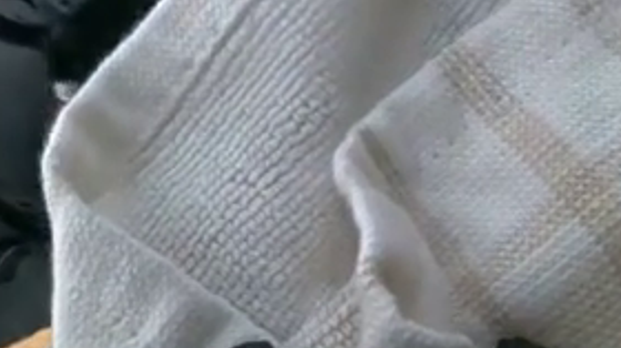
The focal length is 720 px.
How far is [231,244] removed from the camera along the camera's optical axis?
0.104 meters

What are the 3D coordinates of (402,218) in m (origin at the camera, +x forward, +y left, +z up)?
(0.105, -0.013, -0.007)

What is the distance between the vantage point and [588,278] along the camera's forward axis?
0.099m

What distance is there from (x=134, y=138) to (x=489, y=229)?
0.177 ft

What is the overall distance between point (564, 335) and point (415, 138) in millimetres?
36

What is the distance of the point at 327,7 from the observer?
0.110 m

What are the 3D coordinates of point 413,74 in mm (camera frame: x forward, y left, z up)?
(115, -16, 15)

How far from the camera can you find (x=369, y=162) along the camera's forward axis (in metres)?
0.107

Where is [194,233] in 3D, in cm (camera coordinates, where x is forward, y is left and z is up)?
(10.5, 1.7, -0.9)

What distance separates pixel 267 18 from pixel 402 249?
0.040 meters

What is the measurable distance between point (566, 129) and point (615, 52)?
1.5 cm

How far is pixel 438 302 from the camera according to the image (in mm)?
100

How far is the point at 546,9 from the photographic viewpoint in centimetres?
11.4

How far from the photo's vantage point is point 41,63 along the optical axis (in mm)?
302

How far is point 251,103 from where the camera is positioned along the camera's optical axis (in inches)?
4.25

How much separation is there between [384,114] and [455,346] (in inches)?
1.44

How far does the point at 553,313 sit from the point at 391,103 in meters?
0.039

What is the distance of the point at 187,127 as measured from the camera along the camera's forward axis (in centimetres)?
10.8
